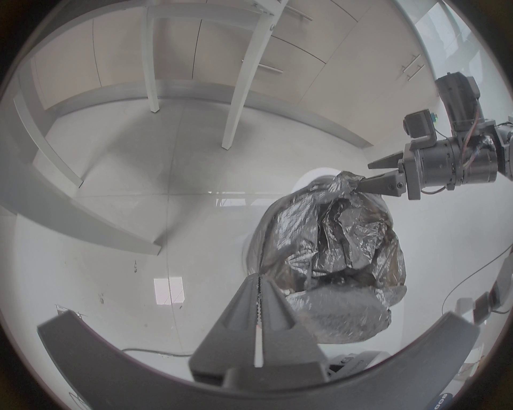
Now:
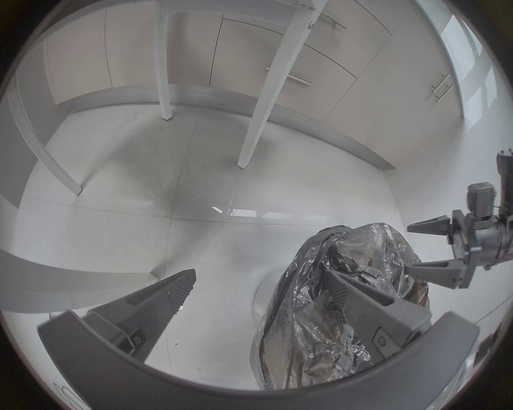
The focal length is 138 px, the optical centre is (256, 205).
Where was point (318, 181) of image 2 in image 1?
[295, 157]
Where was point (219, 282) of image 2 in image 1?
[214, 244]
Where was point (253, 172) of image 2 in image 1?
[236, 152]
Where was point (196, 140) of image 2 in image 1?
[184, 128]
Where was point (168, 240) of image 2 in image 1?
[168, 213]
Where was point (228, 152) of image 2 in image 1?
[212, 136]
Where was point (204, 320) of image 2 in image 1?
[204, 279]
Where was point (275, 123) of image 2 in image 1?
[254, 108]
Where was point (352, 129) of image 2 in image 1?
[326, 109]
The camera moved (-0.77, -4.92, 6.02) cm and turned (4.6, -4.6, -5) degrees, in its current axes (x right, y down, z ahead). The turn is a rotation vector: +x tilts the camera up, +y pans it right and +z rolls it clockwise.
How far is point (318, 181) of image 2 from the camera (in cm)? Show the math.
In image 1: (295, 157)
Lens distortion: small
With the camera's turn undone = (295, 157) rotated by (-4.6, 4.6, 5) degrees = (310, 172)
Parallax in y = 172 − 181 = -9 px, too small to triangulate
Depth ≈ 49.0 cm
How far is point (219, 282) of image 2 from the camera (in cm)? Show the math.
In image 1: (214, 244)
Lens distortion: too large to triangulate
Depth ≈ 26.3 cm
